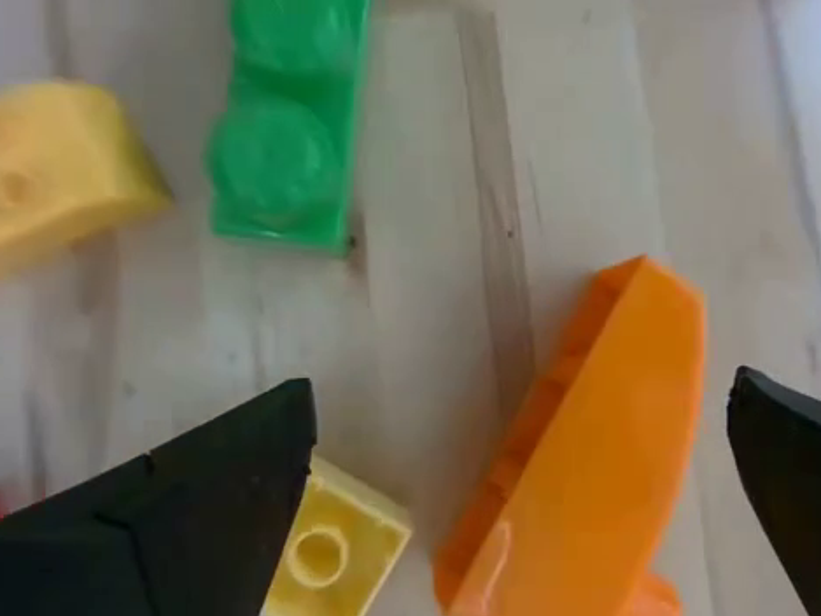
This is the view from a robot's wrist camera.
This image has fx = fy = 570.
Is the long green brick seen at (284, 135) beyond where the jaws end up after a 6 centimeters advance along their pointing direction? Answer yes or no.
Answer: No.
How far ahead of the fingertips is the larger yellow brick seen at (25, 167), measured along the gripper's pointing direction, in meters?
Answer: Roughly 0.04 meters.
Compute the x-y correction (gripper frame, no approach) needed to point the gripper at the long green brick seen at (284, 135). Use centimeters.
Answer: Aligning the claw with the long green brick seen at (284, 135) in the gripper's frame takes 5 centimeters to the left and 5 centimeters up.
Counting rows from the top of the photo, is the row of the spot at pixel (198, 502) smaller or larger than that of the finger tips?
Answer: The row number is larger for the spot at pixel (198, 502).
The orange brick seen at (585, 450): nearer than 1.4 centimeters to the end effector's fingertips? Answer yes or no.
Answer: No.
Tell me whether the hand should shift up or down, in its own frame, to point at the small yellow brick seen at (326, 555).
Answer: In the gripper's frame, the vertical direction toward the small yellow brick seen at (326, 555) is down.
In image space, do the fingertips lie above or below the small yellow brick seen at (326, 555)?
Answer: In the 2D image, the fingertips are above the small yellow brick seen at (326, 555).
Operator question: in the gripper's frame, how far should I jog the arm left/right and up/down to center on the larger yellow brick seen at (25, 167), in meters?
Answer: Go 0.12 meters to the left and 0.04 meters up.
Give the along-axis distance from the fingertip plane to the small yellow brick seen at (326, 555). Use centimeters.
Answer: Roughly 1 centimeter.
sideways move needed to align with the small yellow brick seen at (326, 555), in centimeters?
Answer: 5 centimeters to the left.
